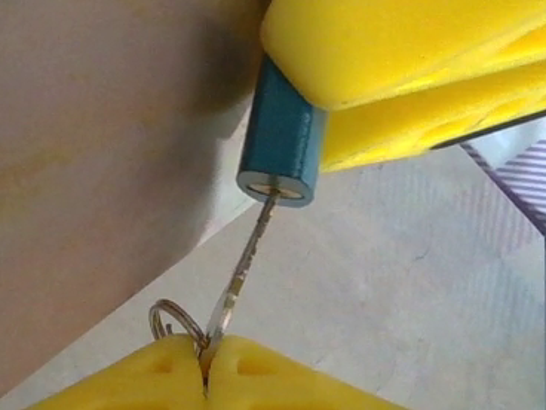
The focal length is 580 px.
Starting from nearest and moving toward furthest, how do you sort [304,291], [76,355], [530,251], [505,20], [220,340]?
[505,20] → [220,340] → [76,355] → [304,291] → [530,251]

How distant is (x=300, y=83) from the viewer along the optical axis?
7.8 cm

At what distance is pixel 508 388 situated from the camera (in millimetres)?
377

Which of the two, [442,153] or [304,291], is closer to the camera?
[304,291]

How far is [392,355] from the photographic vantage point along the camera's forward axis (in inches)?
12.30

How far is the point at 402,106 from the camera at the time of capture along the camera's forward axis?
84 mm

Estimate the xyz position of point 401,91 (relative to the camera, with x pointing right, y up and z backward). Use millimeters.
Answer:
(16, 14, -74)

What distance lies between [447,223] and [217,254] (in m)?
0.251

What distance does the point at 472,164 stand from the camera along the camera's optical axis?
0.583 meters

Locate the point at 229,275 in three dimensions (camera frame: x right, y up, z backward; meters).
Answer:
(-0.020, -0.031, -0.262)

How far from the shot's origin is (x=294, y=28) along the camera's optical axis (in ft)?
0.253

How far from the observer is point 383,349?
311mm

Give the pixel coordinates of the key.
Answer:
(248, 260)

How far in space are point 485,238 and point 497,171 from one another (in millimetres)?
201

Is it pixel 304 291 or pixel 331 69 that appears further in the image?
pixel 304 291

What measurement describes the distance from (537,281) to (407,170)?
0.154m

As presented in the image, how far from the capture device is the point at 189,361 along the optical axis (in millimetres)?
82
